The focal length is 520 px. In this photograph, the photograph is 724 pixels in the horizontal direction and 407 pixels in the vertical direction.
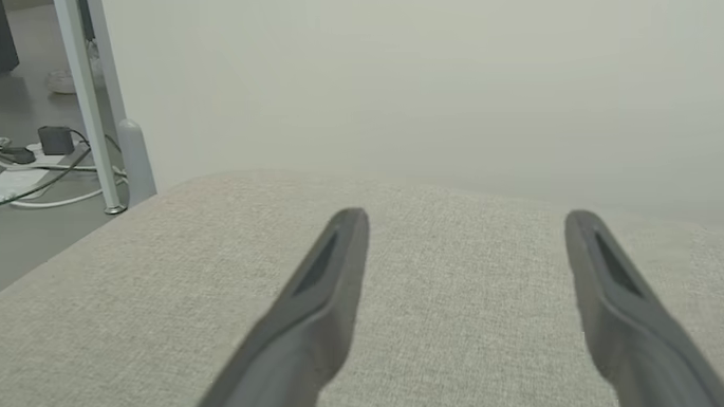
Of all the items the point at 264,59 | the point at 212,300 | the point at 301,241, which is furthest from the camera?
the point at 264,59

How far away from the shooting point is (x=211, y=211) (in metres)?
0.432

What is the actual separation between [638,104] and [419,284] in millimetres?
451

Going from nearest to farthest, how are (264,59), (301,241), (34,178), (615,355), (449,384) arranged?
(615,355), (449,384), (301,241), (264,59), (34,178)

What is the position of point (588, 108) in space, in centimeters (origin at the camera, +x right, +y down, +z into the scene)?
(28.8, -12.3, 62.4)

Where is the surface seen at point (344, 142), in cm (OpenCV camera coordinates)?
(-2.4, -9.1, 79.5)

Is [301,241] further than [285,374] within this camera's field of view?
Yes

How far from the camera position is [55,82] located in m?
1.848

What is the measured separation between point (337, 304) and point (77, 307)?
29.7cm

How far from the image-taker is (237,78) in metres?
0.816

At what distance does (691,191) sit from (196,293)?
605 mm

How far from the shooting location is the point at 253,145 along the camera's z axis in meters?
0.863

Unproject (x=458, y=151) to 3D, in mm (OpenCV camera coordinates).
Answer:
(135, -74, 728)

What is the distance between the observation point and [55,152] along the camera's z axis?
1352 mm

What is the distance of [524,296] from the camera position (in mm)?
297

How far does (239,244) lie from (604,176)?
49.6 cm

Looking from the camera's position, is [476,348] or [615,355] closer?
[615,355]

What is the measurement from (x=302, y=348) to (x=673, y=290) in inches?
11.58

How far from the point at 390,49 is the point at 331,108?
0.131 m

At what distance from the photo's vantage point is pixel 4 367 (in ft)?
0.975

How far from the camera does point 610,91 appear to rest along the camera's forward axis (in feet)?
1.981

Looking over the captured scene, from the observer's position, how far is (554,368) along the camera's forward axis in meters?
0.247

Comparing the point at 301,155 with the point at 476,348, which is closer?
the point at 476,348
